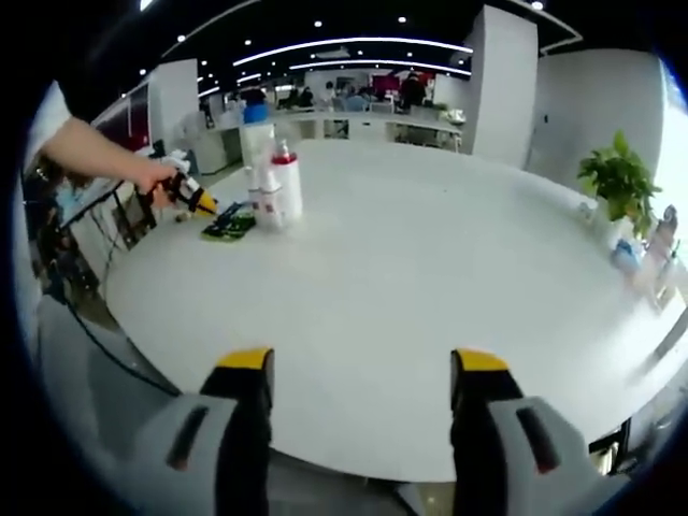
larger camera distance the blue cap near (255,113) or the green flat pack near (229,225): The blue cap
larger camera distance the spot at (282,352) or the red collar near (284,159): The red collar near (284,159)
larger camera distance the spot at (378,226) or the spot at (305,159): The spot at (305,159)
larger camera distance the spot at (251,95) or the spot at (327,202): The spot at (251,95)
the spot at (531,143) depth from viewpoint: 229.5 cm
